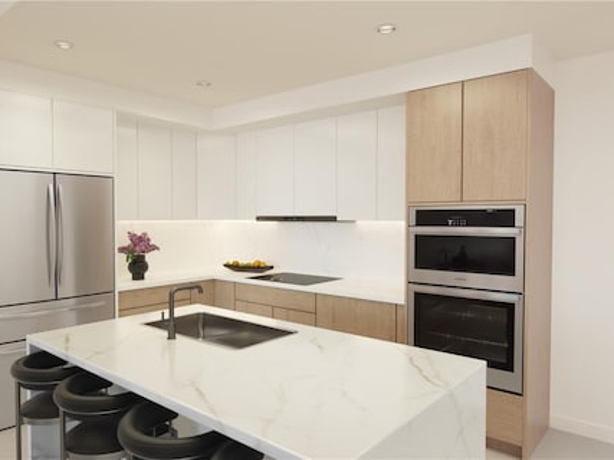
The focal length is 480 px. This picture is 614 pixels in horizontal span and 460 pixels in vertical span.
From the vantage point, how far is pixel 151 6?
2.42 metres

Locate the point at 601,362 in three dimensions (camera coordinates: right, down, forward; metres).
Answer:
(1.93, 0.87, 3.21)

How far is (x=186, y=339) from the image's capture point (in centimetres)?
219

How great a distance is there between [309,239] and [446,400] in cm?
326

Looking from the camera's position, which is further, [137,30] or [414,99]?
[414,99]

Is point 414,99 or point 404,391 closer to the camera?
point 404,391

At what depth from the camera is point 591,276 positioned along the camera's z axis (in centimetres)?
324

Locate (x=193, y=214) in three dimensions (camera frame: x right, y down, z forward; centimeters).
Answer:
(-114, -15, 478)

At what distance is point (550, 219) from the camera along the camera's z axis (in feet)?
10.8

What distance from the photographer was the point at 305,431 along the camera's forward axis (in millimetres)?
1269

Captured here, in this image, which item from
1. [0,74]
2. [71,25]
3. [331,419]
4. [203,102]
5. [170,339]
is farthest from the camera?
[203,102]

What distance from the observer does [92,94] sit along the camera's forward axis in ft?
12.1

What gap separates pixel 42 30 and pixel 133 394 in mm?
2144

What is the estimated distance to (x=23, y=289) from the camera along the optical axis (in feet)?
10.8

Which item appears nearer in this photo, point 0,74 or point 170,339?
point 170,339

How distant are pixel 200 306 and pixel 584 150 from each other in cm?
271

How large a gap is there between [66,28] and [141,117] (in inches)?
57.4

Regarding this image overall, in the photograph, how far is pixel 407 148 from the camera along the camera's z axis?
333 centimetres

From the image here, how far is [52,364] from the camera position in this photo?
2247mm

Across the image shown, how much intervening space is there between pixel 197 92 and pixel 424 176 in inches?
82.4

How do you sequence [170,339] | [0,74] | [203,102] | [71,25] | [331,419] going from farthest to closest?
[203,102], [0,74], [71,25], [170,339], [331,419]

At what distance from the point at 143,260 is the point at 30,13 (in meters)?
2.25

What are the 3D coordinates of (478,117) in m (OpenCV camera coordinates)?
(1.06, -0.70, 3.02)
